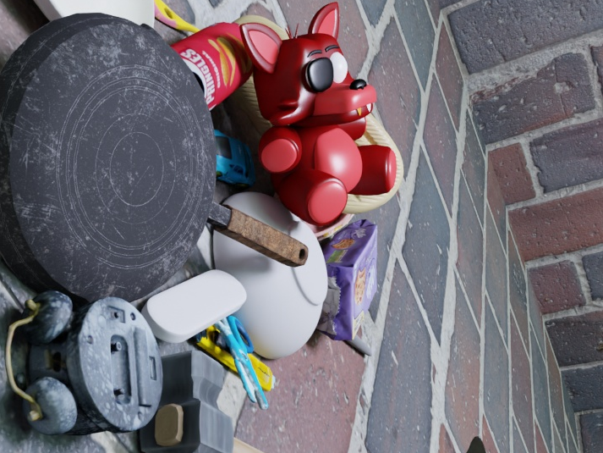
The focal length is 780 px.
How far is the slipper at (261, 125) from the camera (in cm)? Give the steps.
Edge pixels: (235, 20), (403, 180)
Real size parallel to the image plane ~ 26.1 cm
Size in pixels = sqrt((403 - 235)**2 + (180 - 20)**2) = 232 px
Distance from the camera = focal length * real size / size in pixels = 780 * 26.1 / 232 = 87.8 cm
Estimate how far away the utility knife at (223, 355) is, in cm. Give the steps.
Edge pixels: (199, 333), (274, 385)
Real size parallel to the image plane ~ 8.5 cm
Size in pixels = sqrt((274 - 199)**2 + (385 - 333)**2) = 91 px
Distance from the camera = focal length * real size / size in pixels = 780 * 8.5 / 91 = 72.9 cm
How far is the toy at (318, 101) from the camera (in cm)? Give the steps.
Edge pixels: (254, 20), (328, 226)
Real size parallel to the image plane ~ 21.7 cm
Size in pixels = sqrt((328 - 254)**2 + (226 - 20)**2) = 219 px
Distance from the camera = focal length * real size / size in pixels = 780 * 21.7 / 219 = 77.3 cm
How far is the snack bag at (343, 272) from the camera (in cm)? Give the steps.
Edge pixels: (353, 221), (345, 340)
Real size parallel to the image plane ~ 14.7 cm
Size in pixels = sqrt((353 - 345)**2 + (340 - 221)**2) = 119 px
Distance from the camera = focal length * real size / size in pixels = 780 * 14.7 / 119 = 96.4 cm
